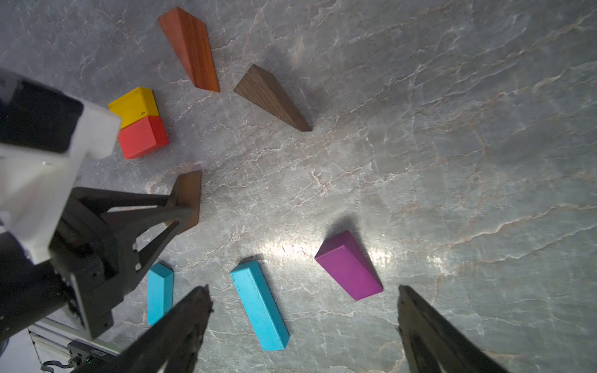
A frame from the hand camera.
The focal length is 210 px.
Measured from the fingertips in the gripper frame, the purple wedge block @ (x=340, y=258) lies 33 millimetres to the right, 38 millimetres down and 63 millimetres forward.
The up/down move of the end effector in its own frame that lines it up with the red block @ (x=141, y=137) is 26 millimetres up.
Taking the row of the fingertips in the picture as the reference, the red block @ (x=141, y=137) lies above it.
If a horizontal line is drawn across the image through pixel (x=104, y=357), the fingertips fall above it.
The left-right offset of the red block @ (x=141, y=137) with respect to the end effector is 175 millimetres to the left.
